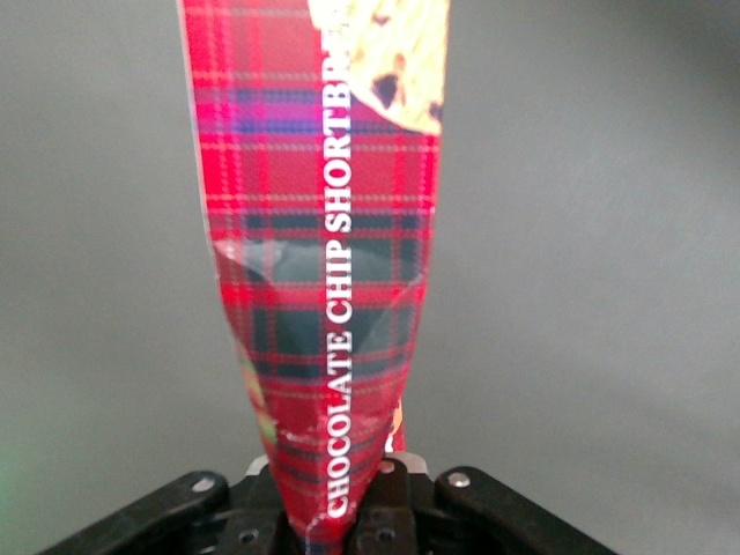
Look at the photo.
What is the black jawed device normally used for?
It is used for gripping and holding objects.

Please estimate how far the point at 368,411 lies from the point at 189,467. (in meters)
0.468 meters

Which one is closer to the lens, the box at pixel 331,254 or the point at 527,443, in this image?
the box at pixel 331,254

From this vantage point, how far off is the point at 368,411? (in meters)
0.080 meters

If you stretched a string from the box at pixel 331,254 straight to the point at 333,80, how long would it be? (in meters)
0.025 meters

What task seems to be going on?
A gripper seems to be grasping or holding a package of shortbread.

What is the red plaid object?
It is a package of chocolate chip shortbread.

